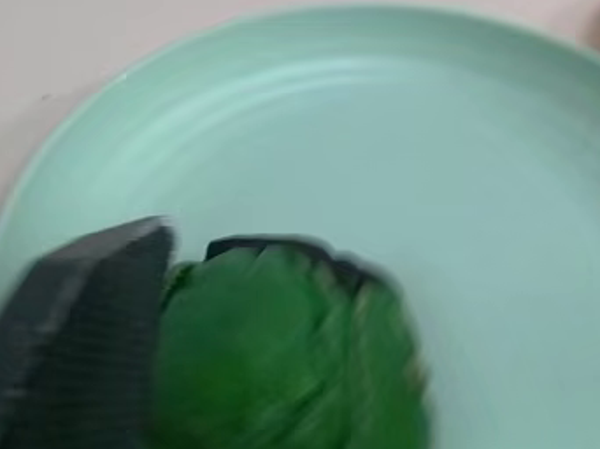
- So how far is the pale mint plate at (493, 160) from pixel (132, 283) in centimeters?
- About 14.3 cm, straight-line.
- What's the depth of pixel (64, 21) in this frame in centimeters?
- I'd say 24.6 cm.
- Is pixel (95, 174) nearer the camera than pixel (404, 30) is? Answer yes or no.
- yes
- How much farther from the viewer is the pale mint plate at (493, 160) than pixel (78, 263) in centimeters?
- The pale mint plate at (493, 160) is farther by 12.7 cm.
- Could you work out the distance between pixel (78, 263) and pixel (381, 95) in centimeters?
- Roughly 15.5 cm.
